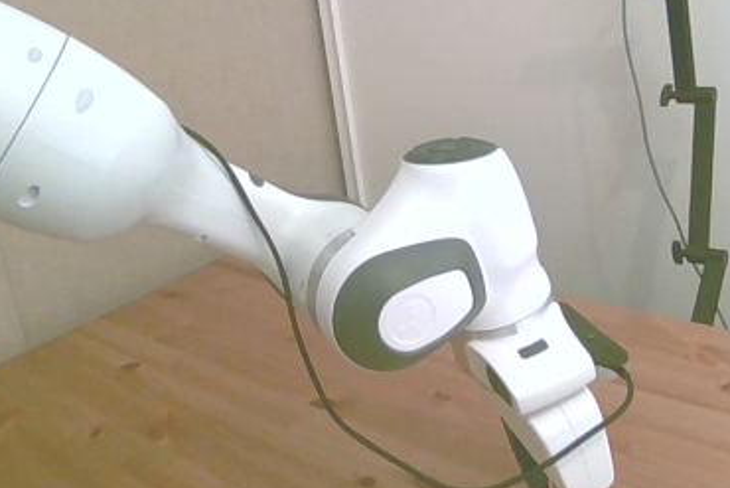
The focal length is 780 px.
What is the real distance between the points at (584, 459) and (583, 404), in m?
0.036
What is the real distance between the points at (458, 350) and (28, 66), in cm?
36.2
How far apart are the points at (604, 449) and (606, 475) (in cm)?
1.9
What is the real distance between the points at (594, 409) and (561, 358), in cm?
4.0
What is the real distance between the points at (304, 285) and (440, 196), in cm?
11.7
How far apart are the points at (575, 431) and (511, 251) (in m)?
0.127
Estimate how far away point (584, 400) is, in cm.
53.2
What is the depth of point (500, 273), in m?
0.543
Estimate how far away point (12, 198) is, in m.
0.402
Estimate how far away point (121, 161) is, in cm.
41.5
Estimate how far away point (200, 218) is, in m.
0.554
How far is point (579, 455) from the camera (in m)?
0.525
